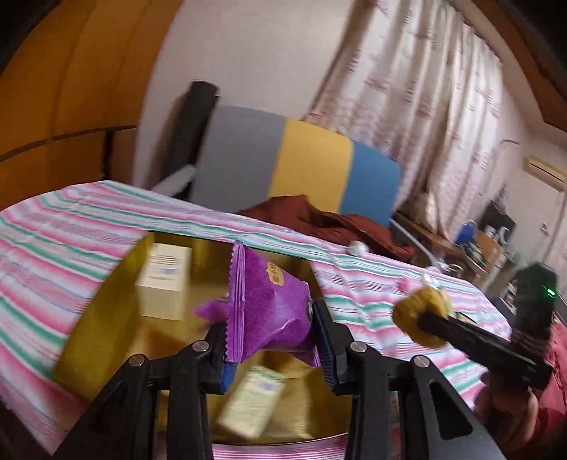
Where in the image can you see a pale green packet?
(253, 402)

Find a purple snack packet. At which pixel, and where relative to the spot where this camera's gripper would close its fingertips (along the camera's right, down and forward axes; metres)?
[269, 308], offset (-0.004, -0.009, -0.041)

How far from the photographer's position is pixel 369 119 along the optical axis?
1103mm

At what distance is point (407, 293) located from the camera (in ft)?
1.49

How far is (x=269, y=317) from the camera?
87 millimetres

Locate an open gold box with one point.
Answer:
[92,318]

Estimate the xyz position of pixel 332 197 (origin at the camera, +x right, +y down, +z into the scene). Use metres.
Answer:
(0.277, -0.259, 1.085)

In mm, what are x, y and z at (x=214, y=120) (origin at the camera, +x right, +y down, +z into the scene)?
(-314, -626, 905)

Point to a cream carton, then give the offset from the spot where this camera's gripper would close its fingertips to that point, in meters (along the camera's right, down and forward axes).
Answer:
(165, 283), offset (-0.129, 0.006, 0.092)

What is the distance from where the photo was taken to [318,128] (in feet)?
3.32

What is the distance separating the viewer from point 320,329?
93 mm

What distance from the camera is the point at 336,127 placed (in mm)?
1145

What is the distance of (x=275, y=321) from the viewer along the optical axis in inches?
3.44

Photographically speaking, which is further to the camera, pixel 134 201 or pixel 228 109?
pixel 228 109

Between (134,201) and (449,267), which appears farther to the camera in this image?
(449,267)

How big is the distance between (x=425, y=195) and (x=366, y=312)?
1328mm

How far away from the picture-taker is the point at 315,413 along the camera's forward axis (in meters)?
0.18

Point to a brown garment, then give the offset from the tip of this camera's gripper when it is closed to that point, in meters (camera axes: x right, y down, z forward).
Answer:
[319,223], offset (0.143, -0.119, 0.620)

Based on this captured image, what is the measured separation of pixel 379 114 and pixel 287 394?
1.48m

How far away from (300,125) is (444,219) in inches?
54.45

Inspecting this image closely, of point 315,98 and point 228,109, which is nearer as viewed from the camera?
point 228,109

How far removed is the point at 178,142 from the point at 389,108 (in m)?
1.29
